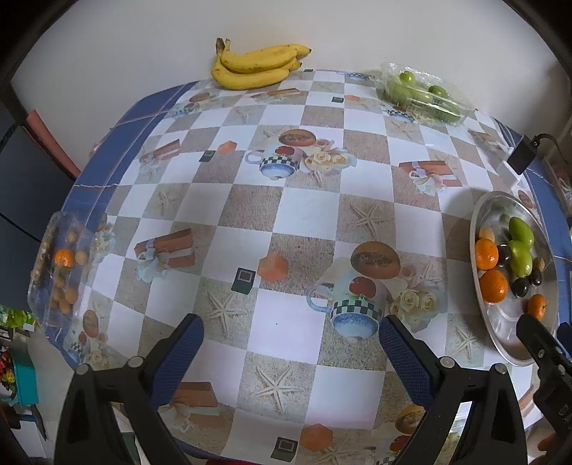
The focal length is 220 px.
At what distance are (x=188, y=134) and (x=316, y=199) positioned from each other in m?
0.269

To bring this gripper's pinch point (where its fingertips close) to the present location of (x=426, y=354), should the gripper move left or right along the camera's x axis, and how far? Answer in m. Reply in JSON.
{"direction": "right", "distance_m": 0.056}

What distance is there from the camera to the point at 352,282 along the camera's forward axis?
0.206 meters

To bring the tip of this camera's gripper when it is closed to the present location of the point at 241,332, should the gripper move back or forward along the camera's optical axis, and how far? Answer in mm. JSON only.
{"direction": "forward", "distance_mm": 67}

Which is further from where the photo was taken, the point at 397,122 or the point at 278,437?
the point at 397,122

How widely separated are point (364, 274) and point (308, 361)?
99 millimetres

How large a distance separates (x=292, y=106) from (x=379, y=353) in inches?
15.01

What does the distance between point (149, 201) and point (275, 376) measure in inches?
11.32

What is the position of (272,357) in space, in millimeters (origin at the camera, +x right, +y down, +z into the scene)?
(-16, 97, 186)

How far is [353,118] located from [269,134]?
13.8 cm

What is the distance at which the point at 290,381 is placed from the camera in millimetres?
176

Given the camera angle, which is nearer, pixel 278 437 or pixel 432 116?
pixel 278 437

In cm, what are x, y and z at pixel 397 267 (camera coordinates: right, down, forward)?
(11.0, 1.6, 20.7)

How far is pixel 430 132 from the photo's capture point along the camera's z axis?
279mm

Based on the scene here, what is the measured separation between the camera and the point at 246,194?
0.842ft

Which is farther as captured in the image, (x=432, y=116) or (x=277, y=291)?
(x=432, y=116)

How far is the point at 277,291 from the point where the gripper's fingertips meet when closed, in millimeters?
79

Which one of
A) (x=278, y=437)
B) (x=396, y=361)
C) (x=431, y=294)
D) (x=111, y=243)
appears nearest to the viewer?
(x=396, y=361)

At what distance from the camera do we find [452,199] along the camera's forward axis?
231 mm

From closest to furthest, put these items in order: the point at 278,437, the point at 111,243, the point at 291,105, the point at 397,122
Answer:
the point at 278,437
the point at 111,243
the point at 397,122
the point at 291,105

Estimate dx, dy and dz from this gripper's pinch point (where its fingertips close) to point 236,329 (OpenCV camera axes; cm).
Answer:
(-5.1, 4.0, 6.8)

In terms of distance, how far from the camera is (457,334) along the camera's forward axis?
17.2 centimetres

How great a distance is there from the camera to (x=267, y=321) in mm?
199

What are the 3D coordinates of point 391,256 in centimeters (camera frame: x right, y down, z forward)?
(10.6, 0.5, 21.2)

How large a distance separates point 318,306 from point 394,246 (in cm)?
10.3

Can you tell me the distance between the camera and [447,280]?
196 millimetres

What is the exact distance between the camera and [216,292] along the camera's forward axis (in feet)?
0.702
